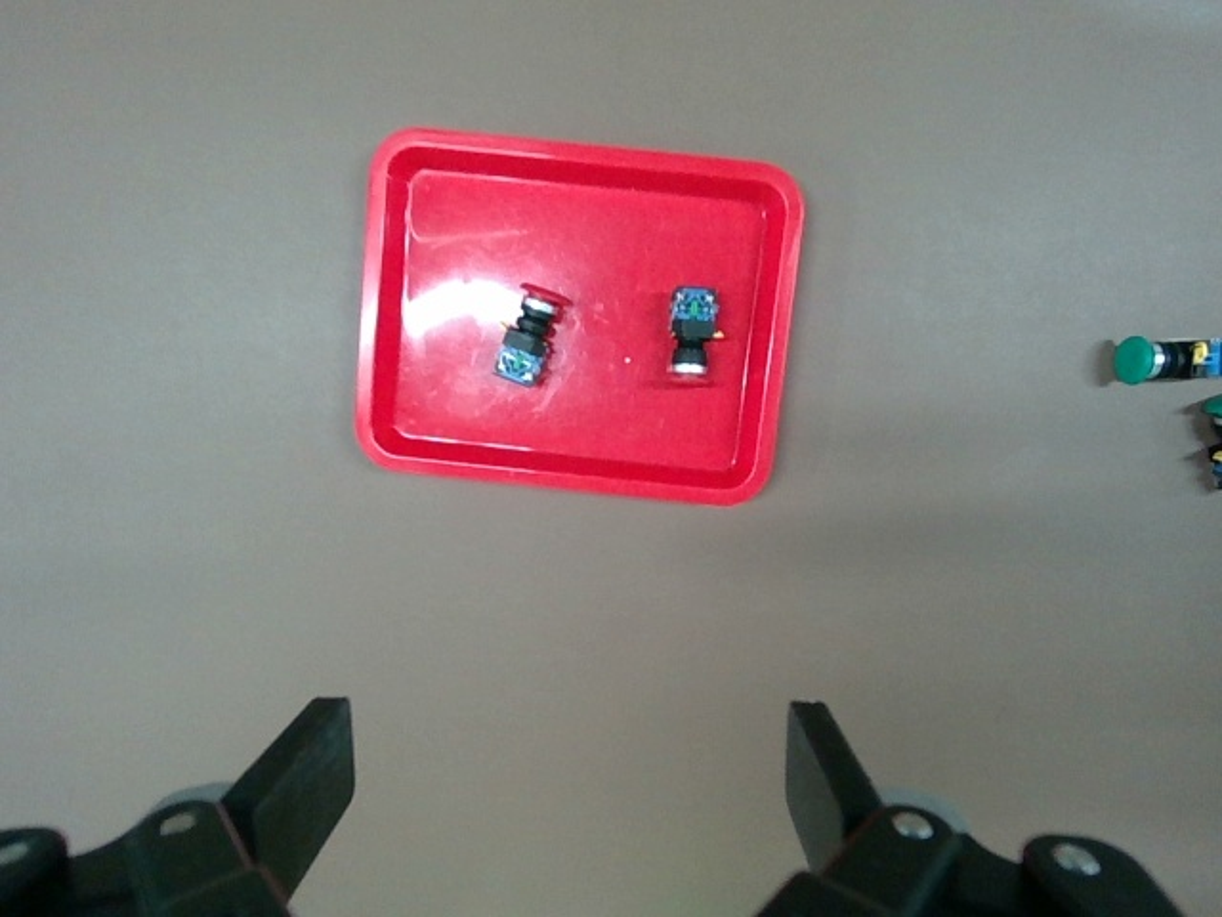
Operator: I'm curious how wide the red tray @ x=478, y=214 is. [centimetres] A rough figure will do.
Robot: ~33 cm
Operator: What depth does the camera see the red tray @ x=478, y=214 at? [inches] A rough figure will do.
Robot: ~23 in
